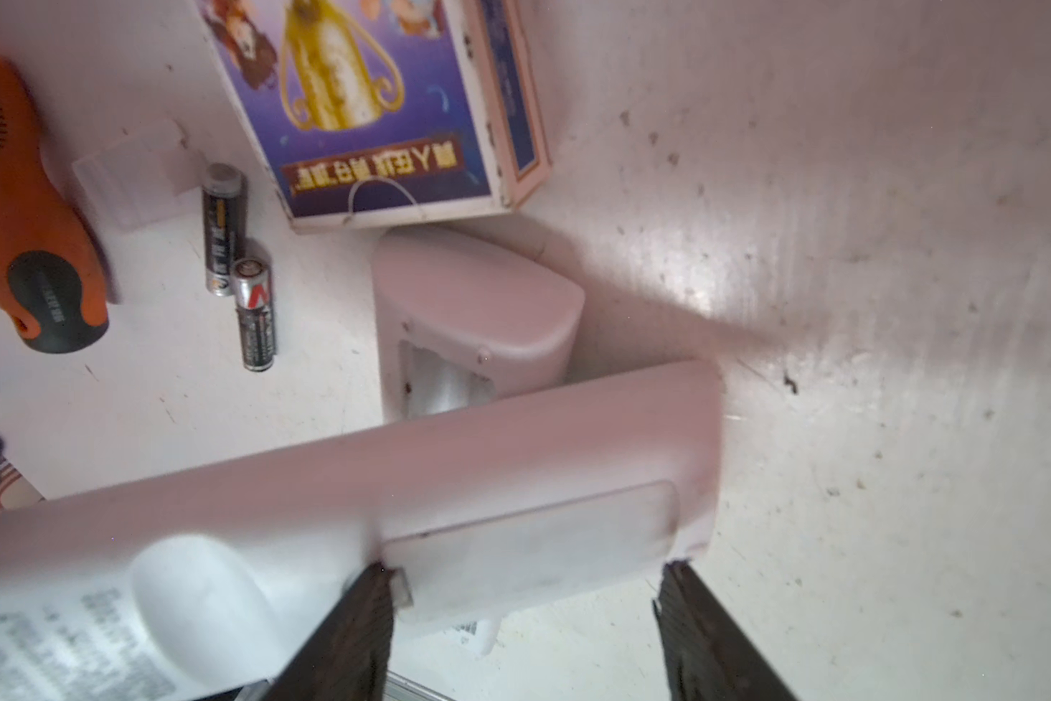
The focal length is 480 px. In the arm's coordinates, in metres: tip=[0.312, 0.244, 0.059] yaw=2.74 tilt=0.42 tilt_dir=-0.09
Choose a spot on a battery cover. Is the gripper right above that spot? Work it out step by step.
Battery cover: at (536, 540)
Where the gripper would land: (525, 578)
Offset right in the image ~ 0.001 m
Offset up in the image ~ 0.008 m
Image right, in the arm's axes = (cos(yaw), sin(yaw)) = (cos(2.74), sin(2.74)) = (-0.920, 0.391)
Image up, in the arm's axes = (-sin(yaw), cos(yaw)) = (-0.391, -0.920)
Move = offset right * image right + offset up * image up = 0.001 * (-0.920, 0.391) + 0.008 * (-0.391, -0.920) = (-0.004, -0.007) m
New position = tip + move = (0.312, 0.244) + (-0.004, -0.007) = (0.308, 0.237) m
Distance to move = sqrt((-0.004)**2 + (-0.007)**2) = 0.008 m
Lined up (within 0.02 m)? 0.008 < 0.02, so yes
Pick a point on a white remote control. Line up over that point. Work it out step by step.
White remote control: at (326, 481)
Where the gripper would land: (525, 578)
Offset right in the image ~ -0.036 m
Offset up in the image ~ 0.021 m
Image right, in the arm's axes = (cos(yaw), sin(yaw)) = (cos(2.74), sin(2.74)) = (-0.920, 0.391)
Image up, in the arm's axes = (-sin(yaw), cos(yaw)) = (-0.391, -0.920)
Move = offset right * image right + offset up * image up = -0.036 * (-0.920, 0.391) + 0.021 * (-0.391, -0.920) = (0.025, -0.033) m
New position = tip + move = (0.312, 0.244) + (0.025, -0.033) = (0.337, 0.211) m
Distance to move = sqrt(0.025**2 + (-0.033)**2) = 0.041 m
Already lined up (within 0.02 m)? 0.041 >= 0.02, so no
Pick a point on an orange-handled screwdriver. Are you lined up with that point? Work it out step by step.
Orange-handled screwdriver: at (13, 184)
Where the gripper would land: (525, 578)
Offset right in the image ~ -0.194 m
Offset up in the image ~ 0.039 m
Image right, in the arm's axes = (cos(yaw), sin(yaw)) = (cos(2.74), sin(2.74)) = (-0.920, 0.391)
Image up, in the arm's axes = (-sin(yaw), cos(yaw)) = (-0.391, -0.920)
Move = offset right * image right + offset up * image up = -0.194 * (-0.920, 0.391) + 0.039 * (-0.391, -0.920) = (0.163, -0.112) m
New position = tip + move = (0.312, 0.244) + (0.163, -0.112) = (0.475, 0.132) m
Distance to move = sqrt(0.163**2 + (-0.112)**2) = 0.198 m
Lined up (within 0.02 m)? 0.198 >= 0.02, so no
